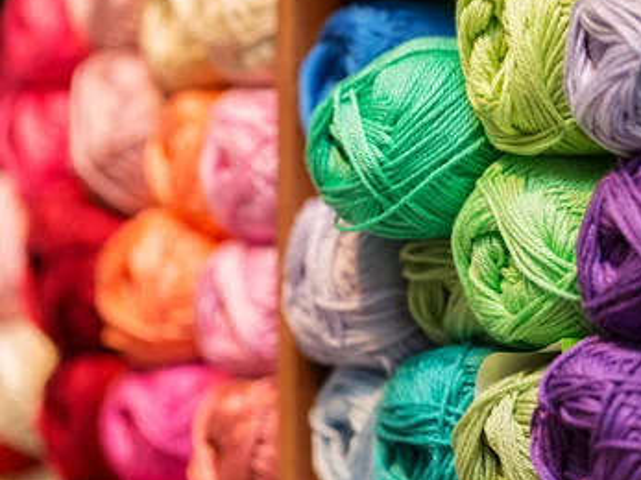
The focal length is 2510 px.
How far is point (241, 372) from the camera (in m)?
1.12
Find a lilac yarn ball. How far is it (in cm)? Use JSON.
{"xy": [608, 444], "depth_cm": 83.6}
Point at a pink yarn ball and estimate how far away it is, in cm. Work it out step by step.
Position in the image: (242, 163)
Edge pixels: (241, 89), (242, 239)
Size in the image = √((242 − 241)² + (239 − 89)²) = 150 px
True size ≈ 6.5 cm
Depth = focal length × true size ÷ size in the image = 2510 × 6.5 ÷ 150 = 108.8 cm
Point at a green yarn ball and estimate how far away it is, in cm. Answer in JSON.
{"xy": [523, 48], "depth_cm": 89.4}
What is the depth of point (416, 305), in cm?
100.4
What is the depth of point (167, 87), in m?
1.18
